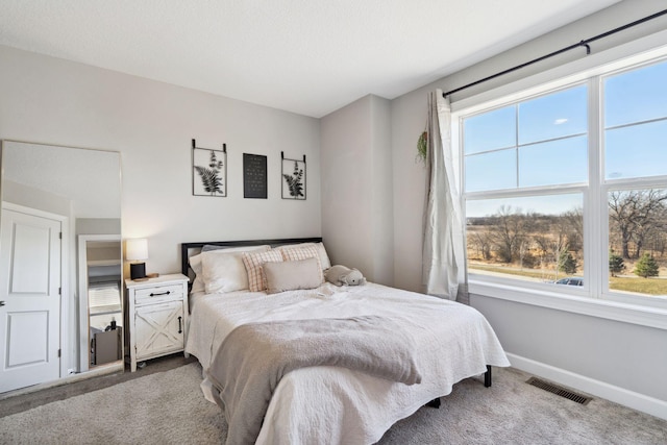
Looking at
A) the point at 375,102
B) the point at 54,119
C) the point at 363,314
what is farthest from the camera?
the point at 375,102

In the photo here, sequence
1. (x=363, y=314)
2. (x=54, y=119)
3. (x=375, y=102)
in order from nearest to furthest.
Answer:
(x=363, y=314) → (x=54, y=119) → (x=375, y=102)

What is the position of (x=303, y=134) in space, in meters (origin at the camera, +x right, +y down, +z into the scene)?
(-0.39, -1.15, 4.04)

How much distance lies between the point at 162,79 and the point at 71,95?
75 centimetres

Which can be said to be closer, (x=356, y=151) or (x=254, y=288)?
(x=254, y=288)

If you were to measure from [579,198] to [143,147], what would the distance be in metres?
3.79

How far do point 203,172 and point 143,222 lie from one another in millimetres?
770

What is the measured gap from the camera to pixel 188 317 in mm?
2850

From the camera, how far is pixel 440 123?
2.90 metres

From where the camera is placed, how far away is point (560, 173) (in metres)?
2.44

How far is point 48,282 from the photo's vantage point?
2.48 m

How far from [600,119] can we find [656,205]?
687 mm

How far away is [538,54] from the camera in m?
2.39

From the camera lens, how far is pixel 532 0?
1.98 meters

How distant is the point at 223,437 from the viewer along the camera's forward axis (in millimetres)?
1775

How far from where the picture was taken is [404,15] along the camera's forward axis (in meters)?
2.11

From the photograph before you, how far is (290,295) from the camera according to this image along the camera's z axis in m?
2.62

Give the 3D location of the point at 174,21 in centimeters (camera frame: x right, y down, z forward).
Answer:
(-110, -139, 213)

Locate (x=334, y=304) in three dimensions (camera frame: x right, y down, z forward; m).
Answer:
(0.00, 0.62, 2.33)

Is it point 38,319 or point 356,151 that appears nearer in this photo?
point 38,319

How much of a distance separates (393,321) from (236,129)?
9.00 ft

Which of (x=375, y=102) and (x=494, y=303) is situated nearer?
(x=494, y=303)

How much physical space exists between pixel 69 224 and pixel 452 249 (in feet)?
10.9
